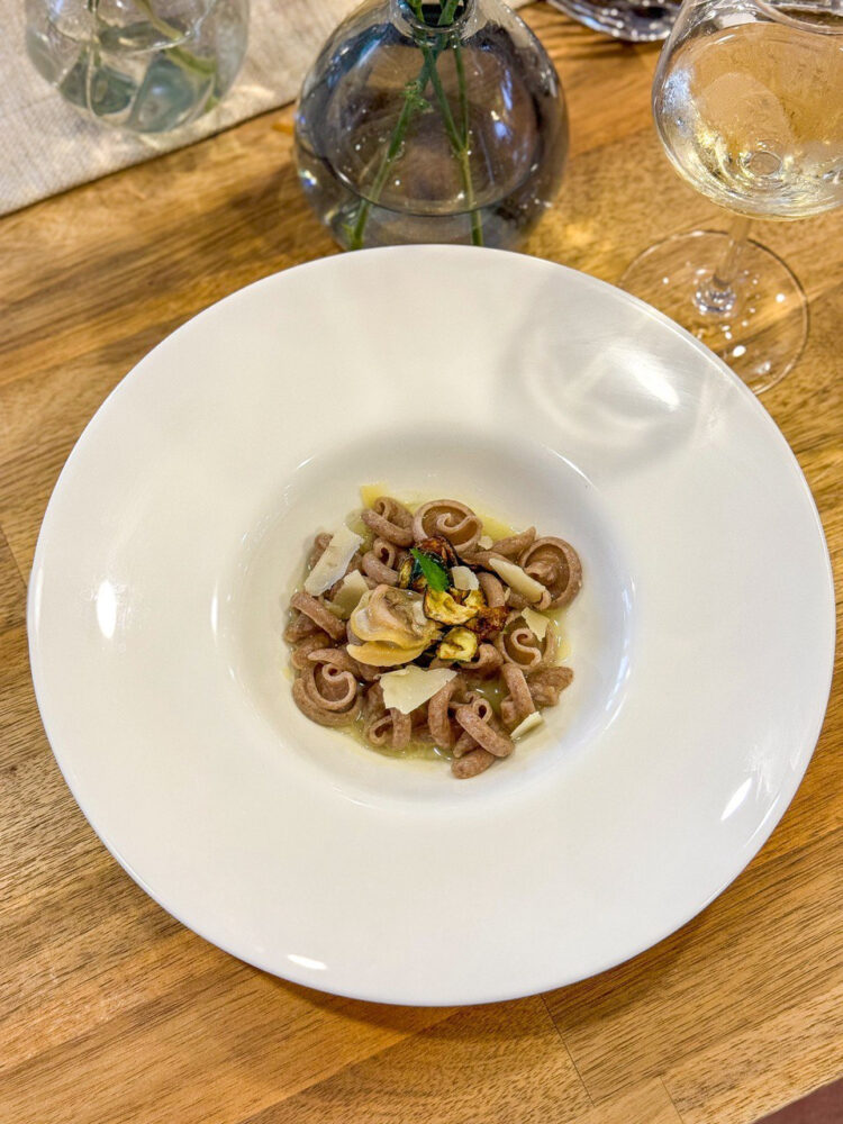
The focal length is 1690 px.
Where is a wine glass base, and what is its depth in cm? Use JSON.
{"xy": [744, 320], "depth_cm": 66.1}
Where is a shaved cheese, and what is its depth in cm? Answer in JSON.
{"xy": [333, 561], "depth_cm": 58.5}
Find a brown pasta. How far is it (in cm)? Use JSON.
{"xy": [433, 635], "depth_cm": 56.7}
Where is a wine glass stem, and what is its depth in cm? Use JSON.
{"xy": [723, 274], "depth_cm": 65.4}
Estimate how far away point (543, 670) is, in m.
0.579
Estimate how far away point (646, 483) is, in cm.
56.7
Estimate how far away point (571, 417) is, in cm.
57.8
